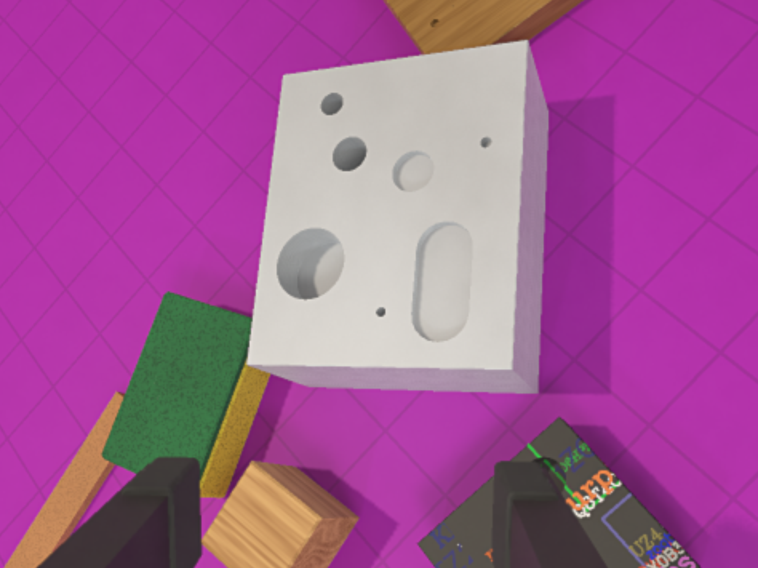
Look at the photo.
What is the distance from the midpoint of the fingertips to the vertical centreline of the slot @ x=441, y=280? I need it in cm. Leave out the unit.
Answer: 9.7
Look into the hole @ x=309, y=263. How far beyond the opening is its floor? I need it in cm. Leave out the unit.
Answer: 2.1
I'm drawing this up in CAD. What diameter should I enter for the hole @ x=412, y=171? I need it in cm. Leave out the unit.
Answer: 2.0
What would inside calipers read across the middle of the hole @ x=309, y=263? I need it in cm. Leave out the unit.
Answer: 3.5
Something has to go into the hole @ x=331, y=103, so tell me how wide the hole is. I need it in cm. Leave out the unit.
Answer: 1.2
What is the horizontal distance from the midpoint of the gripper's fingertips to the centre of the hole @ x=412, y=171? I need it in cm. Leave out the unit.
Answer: 15.2
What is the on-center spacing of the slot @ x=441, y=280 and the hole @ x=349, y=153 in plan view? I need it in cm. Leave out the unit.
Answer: 8.1
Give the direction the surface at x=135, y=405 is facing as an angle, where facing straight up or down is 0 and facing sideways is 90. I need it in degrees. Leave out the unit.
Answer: 0
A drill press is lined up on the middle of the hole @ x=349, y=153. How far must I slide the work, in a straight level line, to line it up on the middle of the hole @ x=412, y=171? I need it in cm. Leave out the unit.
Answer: 3.4
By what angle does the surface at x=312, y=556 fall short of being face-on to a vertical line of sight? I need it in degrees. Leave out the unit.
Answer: 90
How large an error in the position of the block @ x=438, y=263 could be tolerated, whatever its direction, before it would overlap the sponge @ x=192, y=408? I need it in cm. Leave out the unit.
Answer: 1.8
